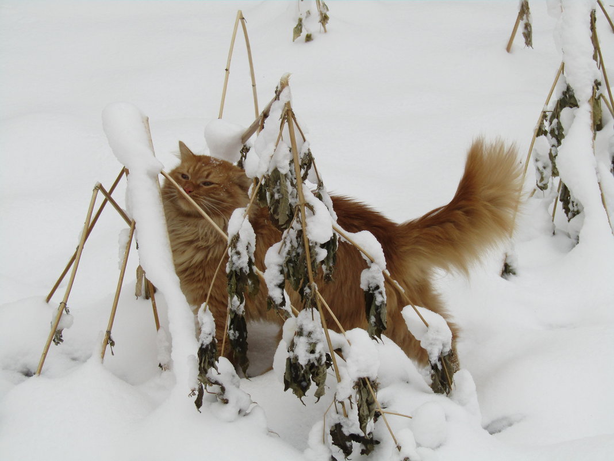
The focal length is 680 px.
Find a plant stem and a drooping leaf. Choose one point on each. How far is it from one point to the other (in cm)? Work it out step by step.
Plant stem: at (69, 282), depth: about 116.3 cm
Drooping leaf: at (307, 356), depth: about 100.6 cm
Difference in the image plane: about 41.7 cm
Depth difference = 116.3 - 100.6 = 15.7 cm
Straight-line distance = sqrt(difference in the image plane^2 + depth difference^2) = sqrt(41.7^2 + 15.7^2) = 44.6 cm
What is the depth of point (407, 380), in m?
1.228
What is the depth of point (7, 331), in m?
1.275
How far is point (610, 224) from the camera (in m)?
1.673
